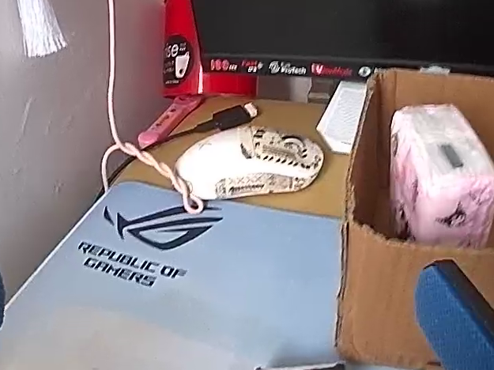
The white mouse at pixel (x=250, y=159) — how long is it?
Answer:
11.9 cm.
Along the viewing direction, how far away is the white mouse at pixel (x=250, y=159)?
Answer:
36.7 cm.
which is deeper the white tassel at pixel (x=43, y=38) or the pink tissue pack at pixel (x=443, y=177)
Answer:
The white tassel.
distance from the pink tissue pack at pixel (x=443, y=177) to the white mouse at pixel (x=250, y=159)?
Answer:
18.6 cm.
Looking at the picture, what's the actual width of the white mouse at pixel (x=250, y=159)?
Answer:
5.5 cm.
